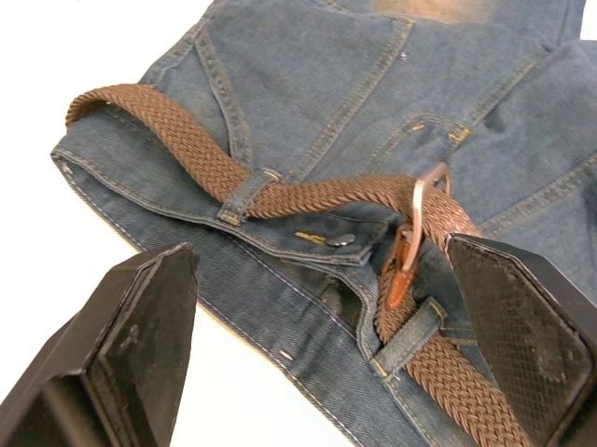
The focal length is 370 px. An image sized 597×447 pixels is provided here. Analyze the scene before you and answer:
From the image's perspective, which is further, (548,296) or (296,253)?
(296,253)

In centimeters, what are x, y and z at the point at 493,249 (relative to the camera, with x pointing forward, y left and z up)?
(7.9, -4.2, -0.7)

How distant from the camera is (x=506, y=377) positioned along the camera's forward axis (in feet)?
0.244

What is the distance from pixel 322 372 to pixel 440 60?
0.183 m

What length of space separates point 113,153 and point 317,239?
0.107 metres

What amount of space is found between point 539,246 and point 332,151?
0.370 ft

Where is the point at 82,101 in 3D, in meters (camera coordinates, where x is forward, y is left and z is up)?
(0.175, 0.104, 0.056)

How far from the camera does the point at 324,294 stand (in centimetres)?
16.2

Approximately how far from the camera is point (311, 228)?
0.164m

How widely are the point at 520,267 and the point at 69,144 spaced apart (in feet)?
0.618

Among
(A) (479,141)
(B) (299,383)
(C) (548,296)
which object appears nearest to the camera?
(C) (548,296)

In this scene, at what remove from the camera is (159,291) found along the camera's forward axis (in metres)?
0.073

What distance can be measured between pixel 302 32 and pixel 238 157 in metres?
0.088

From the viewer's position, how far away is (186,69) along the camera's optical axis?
206 millimetres

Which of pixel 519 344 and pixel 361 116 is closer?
pixel 519 344

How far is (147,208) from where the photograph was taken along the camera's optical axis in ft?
0.558

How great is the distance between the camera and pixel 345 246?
154 mm

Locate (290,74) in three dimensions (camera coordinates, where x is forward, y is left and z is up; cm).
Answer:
(20.2, 0.4, 8.0)

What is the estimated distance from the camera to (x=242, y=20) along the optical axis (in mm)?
215

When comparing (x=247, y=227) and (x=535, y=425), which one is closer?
(x=535, y=425)

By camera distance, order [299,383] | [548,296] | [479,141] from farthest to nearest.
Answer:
[479,141], [299,383], [548,296]

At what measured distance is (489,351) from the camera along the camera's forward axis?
8.2 centimetres

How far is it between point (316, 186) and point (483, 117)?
11.3 cm
